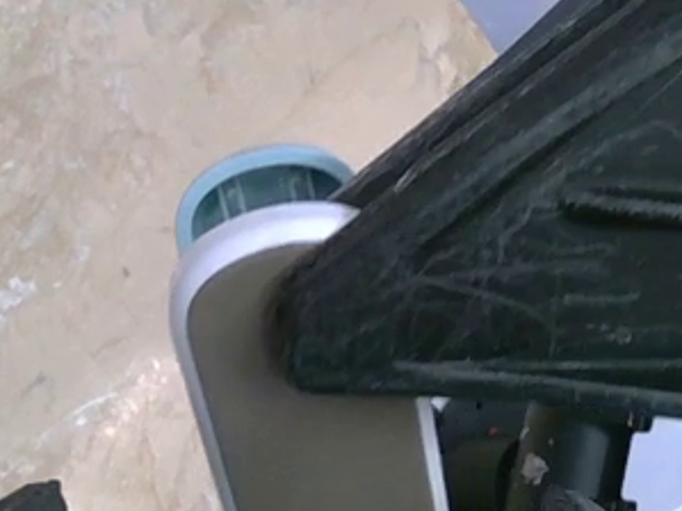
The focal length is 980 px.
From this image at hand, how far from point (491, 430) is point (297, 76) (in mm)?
245

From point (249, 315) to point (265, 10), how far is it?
48.9 centimetres

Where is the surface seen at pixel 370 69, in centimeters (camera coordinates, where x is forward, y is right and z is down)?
(62.4, 1.9, -11.5)

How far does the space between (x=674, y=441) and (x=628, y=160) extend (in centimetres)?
39.4

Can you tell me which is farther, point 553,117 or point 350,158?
point 350,158

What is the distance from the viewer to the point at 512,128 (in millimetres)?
108

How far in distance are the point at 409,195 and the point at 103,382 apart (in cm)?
39.6

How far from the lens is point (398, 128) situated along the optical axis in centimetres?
62.8

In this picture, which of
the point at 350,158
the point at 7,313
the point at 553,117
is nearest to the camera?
the point at 553,117

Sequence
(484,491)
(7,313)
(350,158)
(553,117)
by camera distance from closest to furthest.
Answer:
1. (553,117)
2. (7,313)
3. (484,491)
4. (350,158)

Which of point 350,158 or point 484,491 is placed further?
point 350,158

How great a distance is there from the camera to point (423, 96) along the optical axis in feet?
2.127

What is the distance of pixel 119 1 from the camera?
52.2 centimetres

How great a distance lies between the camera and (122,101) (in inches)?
20.22

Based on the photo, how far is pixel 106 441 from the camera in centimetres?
47.4

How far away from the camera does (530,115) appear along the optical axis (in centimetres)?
10.7

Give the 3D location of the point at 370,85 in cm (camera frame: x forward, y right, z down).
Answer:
(62.2, 1.9, -10.4)

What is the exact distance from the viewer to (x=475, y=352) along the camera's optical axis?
11.5cm

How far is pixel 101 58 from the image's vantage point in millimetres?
510

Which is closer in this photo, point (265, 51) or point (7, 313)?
point (7, 313)

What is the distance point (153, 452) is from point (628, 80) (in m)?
0.421

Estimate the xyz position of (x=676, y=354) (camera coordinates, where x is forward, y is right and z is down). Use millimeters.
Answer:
(119, 41, 12)

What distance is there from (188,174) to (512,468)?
0.789ft
